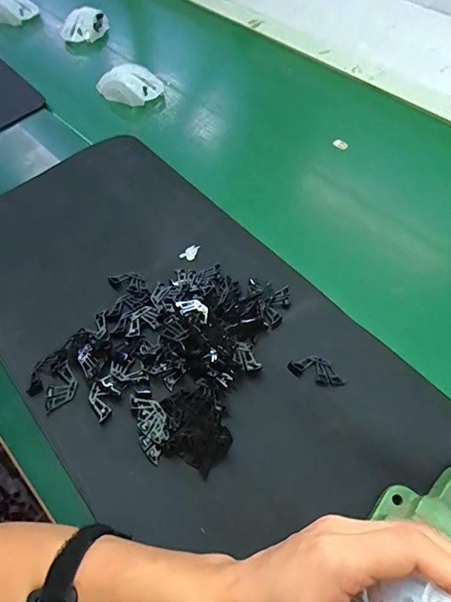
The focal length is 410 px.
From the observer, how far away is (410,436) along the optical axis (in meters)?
0.364

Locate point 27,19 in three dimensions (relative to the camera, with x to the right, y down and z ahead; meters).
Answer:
(-0.404, -0.574, 0.831)

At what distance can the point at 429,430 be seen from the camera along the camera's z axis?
0.367 meters

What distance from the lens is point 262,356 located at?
40.1 centimetres

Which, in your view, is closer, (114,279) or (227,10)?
(114,279)

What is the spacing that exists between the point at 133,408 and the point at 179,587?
6.50 inches

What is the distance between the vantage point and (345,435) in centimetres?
36.5

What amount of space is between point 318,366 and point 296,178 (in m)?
0.791

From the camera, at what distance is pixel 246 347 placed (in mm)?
394

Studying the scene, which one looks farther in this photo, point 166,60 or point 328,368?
point 166,60

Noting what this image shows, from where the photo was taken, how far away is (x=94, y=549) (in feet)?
0.915

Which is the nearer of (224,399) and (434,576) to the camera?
(434,576)

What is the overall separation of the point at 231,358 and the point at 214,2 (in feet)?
3.169

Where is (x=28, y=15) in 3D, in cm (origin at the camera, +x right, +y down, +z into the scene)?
(-40.0, -57.8, 82.7)

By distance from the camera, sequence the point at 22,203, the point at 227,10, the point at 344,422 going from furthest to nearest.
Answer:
1. the point at 227,10
2. the point at 22,203
3. the point at 344,422

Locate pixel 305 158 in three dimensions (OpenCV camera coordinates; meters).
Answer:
(0.201, -0.355, 1.016)

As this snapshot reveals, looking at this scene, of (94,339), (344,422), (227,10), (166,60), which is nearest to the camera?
(344,422)

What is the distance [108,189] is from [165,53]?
2.847ft

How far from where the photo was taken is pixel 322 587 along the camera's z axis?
0.195 meters

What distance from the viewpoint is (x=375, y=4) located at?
78.5 cm

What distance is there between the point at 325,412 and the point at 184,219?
29.7 centimetres

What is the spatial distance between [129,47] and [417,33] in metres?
0.593

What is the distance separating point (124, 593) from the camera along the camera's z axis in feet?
0.802
